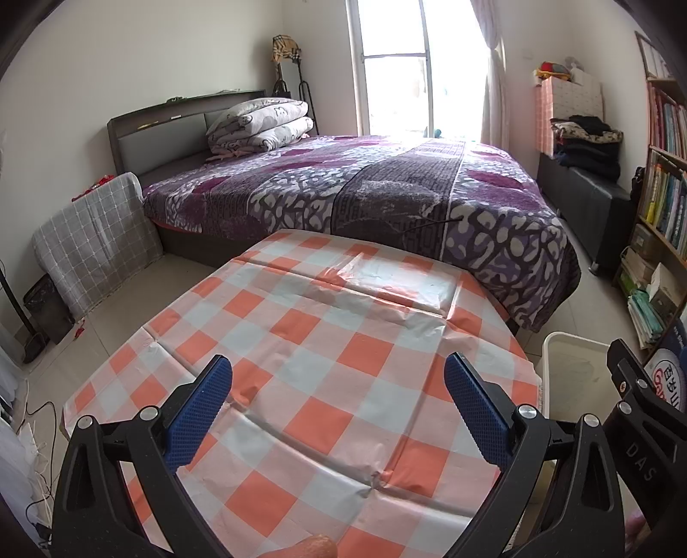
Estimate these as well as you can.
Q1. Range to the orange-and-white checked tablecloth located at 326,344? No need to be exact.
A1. Its depth is about 35 centimetres.

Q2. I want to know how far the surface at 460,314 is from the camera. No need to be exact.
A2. Looks like 37 centimetres.

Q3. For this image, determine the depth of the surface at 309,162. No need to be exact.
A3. The surface at 309,162 sits about 95 centimetres away.

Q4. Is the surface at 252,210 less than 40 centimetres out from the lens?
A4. No.

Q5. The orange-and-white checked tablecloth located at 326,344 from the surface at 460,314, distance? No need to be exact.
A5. About 20 centimetres, straight-line.

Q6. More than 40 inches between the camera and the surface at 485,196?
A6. No.

